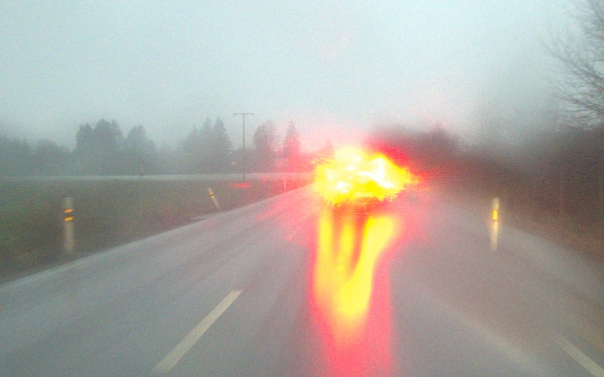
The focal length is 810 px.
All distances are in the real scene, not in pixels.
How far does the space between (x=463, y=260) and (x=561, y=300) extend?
13.1 ft

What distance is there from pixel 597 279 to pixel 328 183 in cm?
1042

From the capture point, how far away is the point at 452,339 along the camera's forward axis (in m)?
7.39

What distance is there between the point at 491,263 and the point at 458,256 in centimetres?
78

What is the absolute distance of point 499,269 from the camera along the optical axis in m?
13.4

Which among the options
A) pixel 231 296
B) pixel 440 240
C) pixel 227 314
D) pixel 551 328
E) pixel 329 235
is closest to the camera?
pixel 551 328

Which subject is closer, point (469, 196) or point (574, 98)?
point (469, 196)

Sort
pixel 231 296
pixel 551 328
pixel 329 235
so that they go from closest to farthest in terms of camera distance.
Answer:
pixel 551 328, pixel 231 296, pixel 329 235

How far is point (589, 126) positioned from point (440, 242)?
15.6 m

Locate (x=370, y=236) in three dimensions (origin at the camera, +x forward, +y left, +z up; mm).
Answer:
(22591, -1921, -1297)

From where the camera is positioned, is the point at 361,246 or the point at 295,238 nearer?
the point at 295,238

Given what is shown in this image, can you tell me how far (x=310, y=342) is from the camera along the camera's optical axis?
23.8 feet

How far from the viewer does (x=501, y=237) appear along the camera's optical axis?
52.8 ft

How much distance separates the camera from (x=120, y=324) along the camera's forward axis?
325 inches

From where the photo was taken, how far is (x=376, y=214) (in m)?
22.5

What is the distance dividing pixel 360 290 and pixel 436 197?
14.9m

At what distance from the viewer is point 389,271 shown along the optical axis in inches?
880

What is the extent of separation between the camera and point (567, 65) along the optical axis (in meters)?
31.4

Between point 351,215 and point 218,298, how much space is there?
43.0ft

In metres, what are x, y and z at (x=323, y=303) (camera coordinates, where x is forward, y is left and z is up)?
(9.49, -0.26, -1.29)

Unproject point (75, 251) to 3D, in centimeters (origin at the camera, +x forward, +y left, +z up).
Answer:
(1697, 458, -122)

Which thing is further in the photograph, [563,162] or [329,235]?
[563,162]

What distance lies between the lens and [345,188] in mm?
22506
